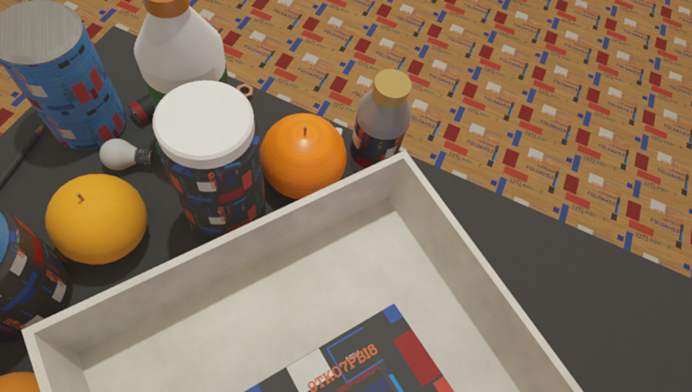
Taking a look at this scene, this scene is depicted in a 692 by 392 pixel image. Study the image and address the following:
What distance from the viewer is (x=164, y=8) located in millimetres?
313

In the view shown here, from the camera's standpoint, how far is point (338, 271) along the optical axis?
42.1cm

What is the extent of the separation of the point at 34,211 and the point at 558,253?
1.569 ft

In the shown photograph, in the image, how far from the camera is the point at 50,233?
0.361m

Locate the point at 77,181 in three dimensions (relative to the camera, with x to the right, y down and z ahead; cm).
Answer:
(-20.7, -1.1, 37.0)

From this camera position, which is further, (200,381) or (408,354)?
(200,381)

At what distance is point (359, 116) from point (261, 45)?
1027 mm

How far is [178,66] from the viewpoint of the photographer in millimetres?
343

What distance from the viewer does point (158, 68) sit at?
0.344 m

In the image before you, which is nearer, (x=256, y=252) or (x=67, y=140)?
(x=256, y=252)

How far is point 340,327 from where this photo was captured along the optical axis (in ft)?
1.308

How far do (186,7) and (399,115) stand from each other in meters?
0.179

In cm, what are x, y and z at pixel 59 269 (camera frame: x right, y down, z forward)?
(-22.0, 5.7, 36.8)

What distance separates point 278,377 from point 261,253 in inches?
4.69

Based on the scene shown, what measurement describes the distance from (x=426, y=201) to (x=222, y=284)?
0.606 ft

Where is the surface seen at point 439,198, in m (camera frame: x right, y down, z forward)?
(0.075, 0.002, 0.383)

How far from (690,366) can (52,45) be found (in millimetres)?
583

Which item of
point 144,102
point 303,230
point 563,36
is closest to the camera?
point 303,230

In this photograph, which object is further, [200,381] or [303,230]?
[303,230]

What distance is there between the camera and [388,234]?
1.453 ft

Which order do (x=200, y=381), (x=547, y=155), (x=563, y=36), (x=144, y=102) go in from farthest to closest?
(x=563, y=36), (x=547, y=155), (x=144, y=102), (x=200, y=381)

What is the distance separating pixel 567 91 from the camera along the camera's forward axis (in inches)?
54.68

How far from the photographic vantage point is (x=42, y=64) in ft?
1.153
